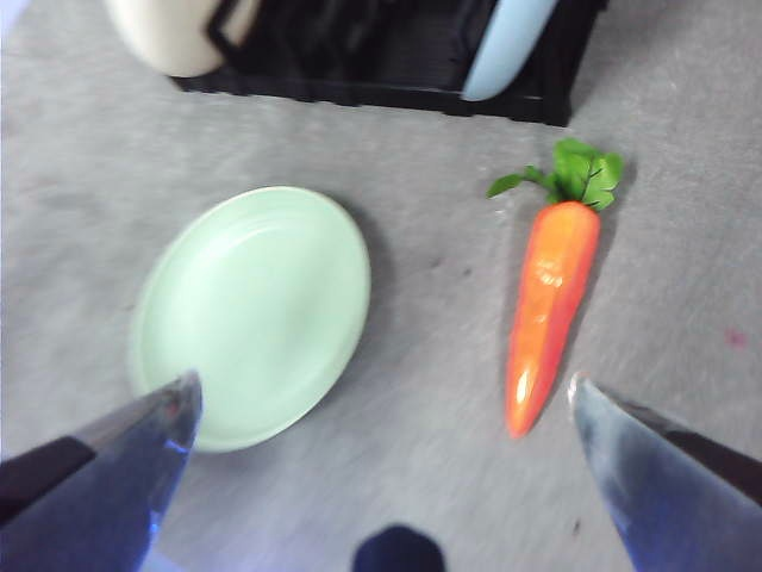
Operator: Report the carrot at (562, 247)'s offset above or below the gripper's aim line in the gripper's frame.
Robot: Move the gripper 2.1 centimeters down.
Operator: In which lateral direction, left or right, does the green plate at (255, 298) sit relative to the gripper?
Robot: Going by the photo, left.
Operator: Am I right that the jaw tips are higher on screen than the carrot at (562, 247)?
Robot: No.
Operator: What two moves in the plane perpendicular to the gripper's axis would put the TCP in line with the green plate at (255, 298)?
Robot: Go 10.5 centimeters left and 9.0 centimeters down.
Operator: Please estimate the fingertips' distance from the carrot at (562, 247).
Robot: Around 21.1 centimeters, I'd say.
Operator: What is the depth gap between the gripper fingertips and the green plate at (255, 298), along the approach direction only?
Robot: Around 27.4 centimeters forward.
